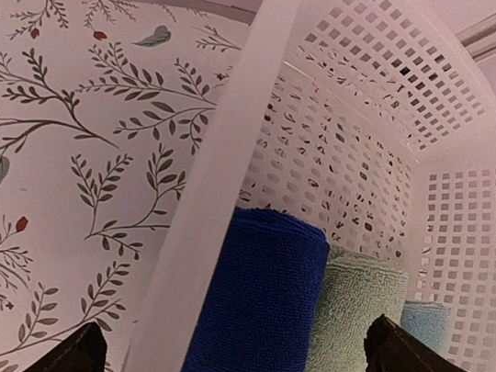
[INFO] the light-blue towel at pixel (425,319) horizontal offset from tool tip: 0.135 metres to the right
